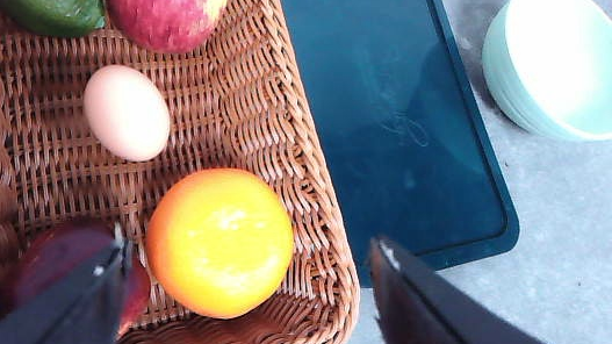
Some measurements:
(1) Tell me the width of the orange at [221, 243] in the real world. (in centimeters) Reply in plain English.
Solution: For the orange at [221, 243], the width is 7.4cm.
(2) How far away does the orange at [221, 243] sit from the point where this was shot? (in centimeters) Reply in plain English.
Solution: From where the picture was taken, the orange at [221, 243] is about 26.1cm away.
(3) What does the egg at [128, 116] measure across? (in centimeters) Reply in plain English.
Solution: The width across the egg at [128, 116] works out to 5.7cm.
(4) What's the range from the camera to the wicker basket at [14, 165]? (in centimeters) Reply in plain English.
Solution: The image puts the wicker basket at [14, 165] at a depth of 29.8cm.
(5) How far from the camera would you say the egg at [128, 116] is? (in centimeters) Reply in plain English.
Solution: In this image, the depth of the egg at [128, 116] is roughly 28.5cm.
